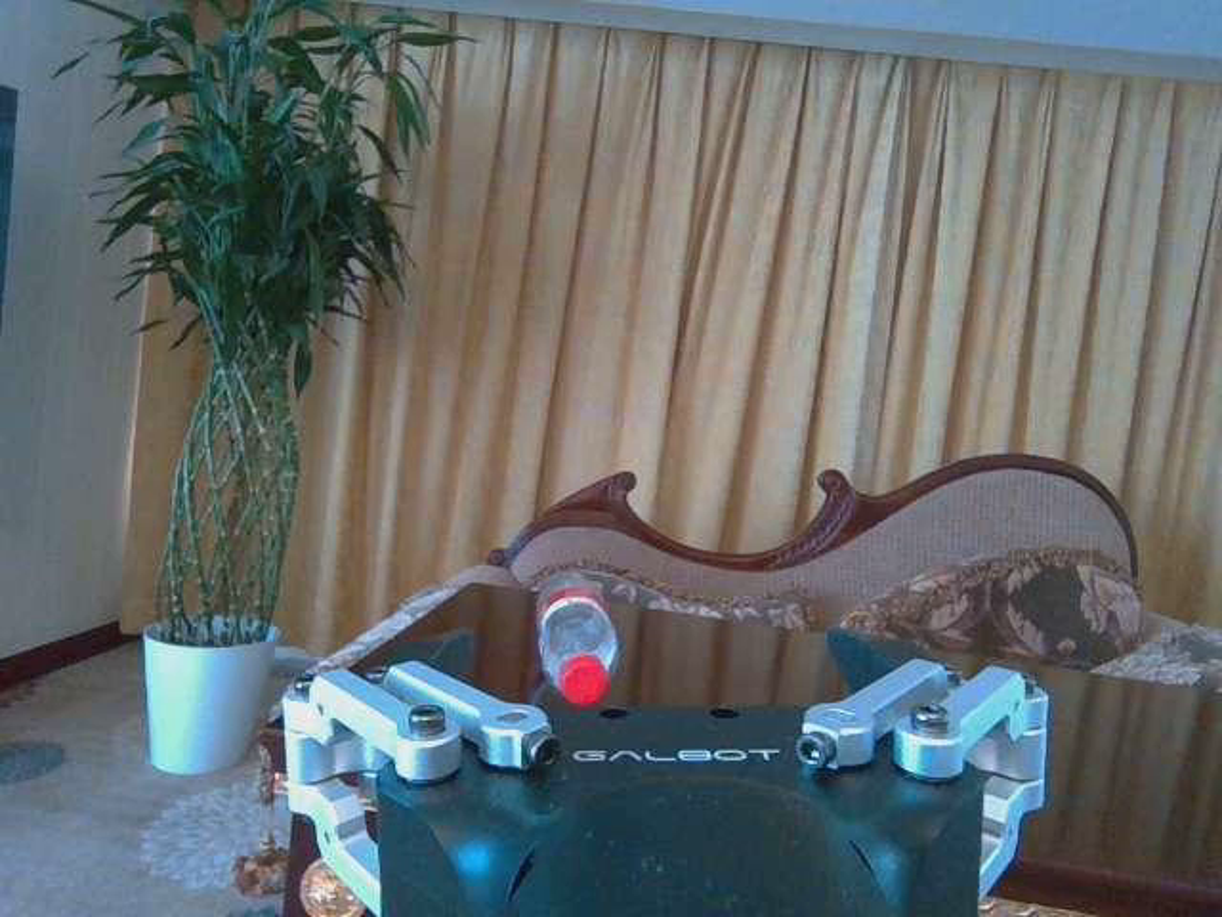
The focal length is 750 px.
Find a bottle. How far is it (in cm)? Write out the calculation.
Location: (579, 644)
Endpoints: (538, 643), (616, 636)
Apparent size = sqrt((616 - 538)**2 + (643 - 636)**2) = 78 px
Real size ~ 6.3 cm
Distance = focal length * real size / apparent size = 750 * 6.3 / 78 = 60.6 cm
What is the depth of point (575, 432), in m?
2.59
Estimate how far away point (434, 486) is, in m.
2.62
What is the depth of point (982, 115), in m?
2.46
